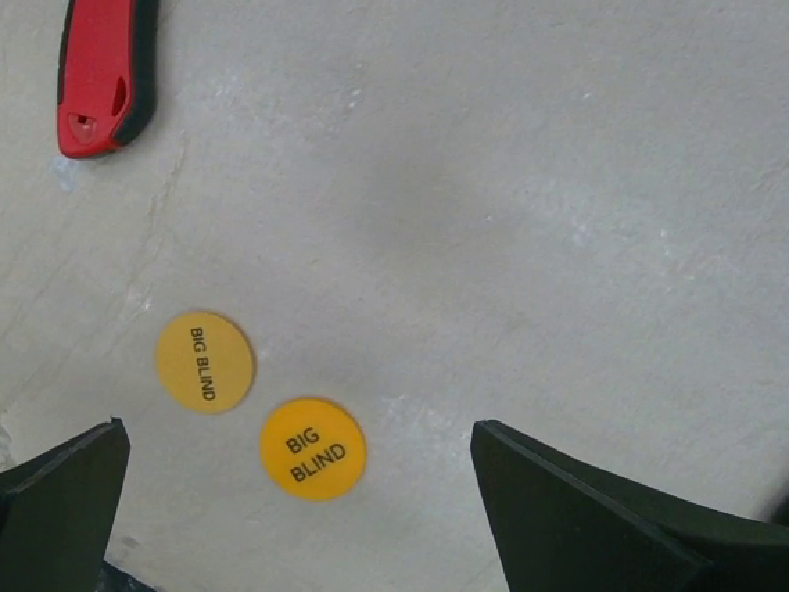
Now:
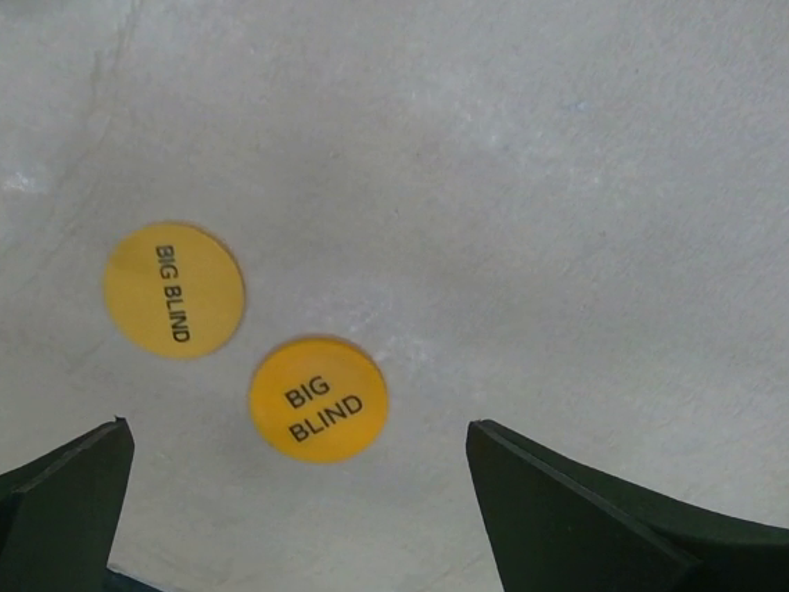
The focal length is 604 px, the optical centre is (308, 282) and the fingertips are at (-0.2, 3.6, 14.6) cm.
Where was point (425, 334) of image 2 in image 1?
[392, 394]
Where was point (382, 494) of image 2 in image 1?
[368, 531]
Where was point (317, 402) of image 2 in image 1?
[311, 449]
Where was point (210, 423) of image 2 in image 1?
[231, 466]
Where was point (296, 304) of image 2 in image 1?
[294, 372]
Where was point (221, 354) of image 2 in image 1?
[237, 410]
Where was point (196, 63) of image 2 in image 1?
[216, 201]
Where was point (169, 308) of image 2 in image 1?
[200, 374]
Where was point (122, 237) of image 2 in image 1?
[168, 322]
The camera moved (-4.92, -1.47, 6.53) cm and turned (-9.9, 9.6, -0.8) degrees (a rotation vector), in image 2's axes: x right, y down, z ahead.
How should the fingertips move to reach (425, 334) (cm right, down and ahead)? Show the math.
Match in image 1: (392, 394)
Lens distortion: small
With the camera's turn undone = (392, 394) rotated by (9.9, -9.6, 0.8) degrees = (289, 288)
Parallax in x = 289 - 425 = -136 px
Pixels from centre = 289 - 308 = -19 px
Depth = (focal length * move right - pixels from centre * move ahead) / parallax = (604 * (-4.92) - (-19) * 6.53) / (-136) = (-2971.68 - (-124.07)) / (-136) = -2847.61 / (-136) = 20.9 cm
Right of the camera = (x - centre x) * depth / focal length = (425 - 308) * 20.9 / 604 = 4.0 cm
Down from the camera = (y - centre y) * depth / focal length = (334 - 282) * 20.9 / 604 = 1.8 cm
From the fingertips = (right, down, depth) - fingertips = (4.0, 1.8, 20.9) - (-0.2, 3.6, 14.6) = (4.2, -1.8, 6.3) cm
Is that point where the fingertips would close? no
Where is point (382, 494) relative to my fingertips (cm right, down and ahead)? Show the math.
Match in image 1: (368, 531)
Lens distortion: small
With the camera's turn undone = (368, 531) rotated by (9.9, -9.6, 0.8) degrees = (263, 415)
Parallax in x = 263 - 382 = -119 px
Pixels from centre = 263 - 308 = -45 px
Depth = (focal length * move right - pixels from centre * move ahead) / parallax = (604 * (-4.92) - (-45) * 6.53) / (-119) = (-2971.68 - (-293.85)) / (-119) = -2677.83 / (-119) = 22.5 cm
Right of the camera = (x - centre x) * depth / focal length = (382 - 308) * 22.5 / 604 = 2.8 cm
Down from the camera = (y - centre y) * depth / focal length = (494 - 282) * 22.5 / 604 = 7.9 cm
From the fingertips = (right, down, depth) - fingertips = (2.8, 7.9, 22.5) - (-0.2, 3.6, 14.6) = (3.0, 4.3, 7.9) cm
Is that point where the fingertips would close? no
